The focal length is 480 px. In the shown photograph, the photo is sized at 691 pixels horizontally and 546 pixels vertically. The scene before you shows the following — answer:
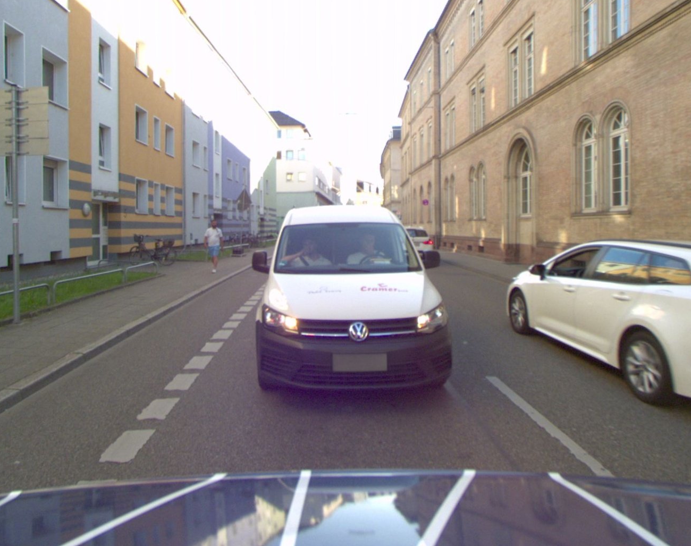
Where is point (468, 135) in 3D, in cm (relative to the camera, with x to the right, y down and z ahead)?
(616, -712, 2495)

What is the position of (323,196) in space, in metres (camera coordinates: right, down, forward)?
(-3.88, -12.40, 76.59)

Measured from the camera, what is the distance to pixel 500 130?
20.4m

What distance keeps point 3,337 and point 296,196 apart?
59765 mm

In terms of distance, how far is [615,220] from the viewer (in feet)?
41.0

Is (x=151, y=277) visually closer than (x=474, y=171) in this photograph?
Yes

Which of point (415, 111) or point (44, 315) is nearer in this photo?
point (44, 315)

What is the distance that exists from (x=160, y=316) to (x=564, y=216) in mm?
12132

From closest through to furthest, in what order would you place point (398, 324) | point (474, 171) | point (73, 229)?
point (398, 324) < point (73, 229) < point (474, 171)

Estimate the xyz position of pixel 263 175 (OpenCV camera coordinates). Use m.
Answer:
(-7.80, -9.02, 43.36)

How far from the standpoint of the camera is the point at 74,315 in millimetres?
8325

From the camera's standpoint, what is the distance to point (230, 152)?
3181cm

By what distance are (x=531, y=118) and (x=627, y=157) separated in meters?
5.51

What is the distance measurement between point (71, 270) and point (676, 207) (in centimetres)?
1498

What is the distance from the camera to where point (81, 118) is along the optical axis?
43.3ft

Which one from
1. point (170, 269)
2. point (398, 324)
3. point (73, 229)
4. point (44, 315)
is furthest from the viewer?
point (170, 269)

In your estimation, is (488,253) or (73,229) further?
(488,253)

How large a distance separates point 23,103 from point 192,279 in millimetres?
7906

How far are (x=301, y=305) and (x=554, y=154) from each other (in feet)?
45.4

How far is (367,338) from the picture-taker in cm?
392

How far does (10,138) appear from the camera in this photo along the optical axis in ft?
21.3

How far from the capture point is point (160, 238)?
2005cm

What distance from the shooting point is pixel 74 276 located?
1331 centimetres
